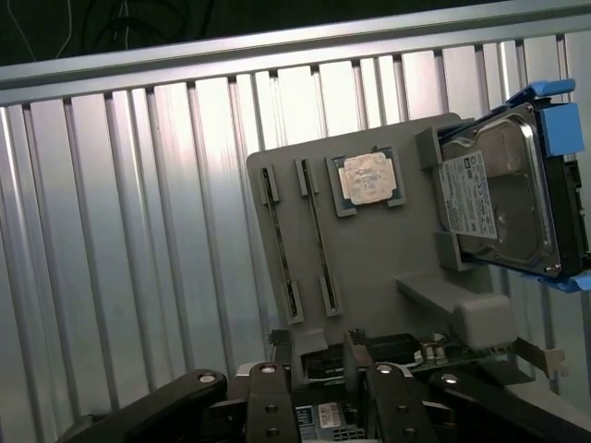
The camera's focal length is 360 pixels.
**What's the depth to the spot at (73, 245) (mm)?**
351 millimetres

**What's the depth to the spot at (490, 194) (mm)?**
245 millimetres

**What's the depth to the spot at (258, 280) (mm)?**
352 millimetres

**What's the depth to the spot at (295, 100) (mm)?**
346 millimetres

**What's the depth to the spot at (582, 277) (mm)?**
193 millimetres

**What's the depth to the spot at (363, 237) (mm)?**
341 millimetres

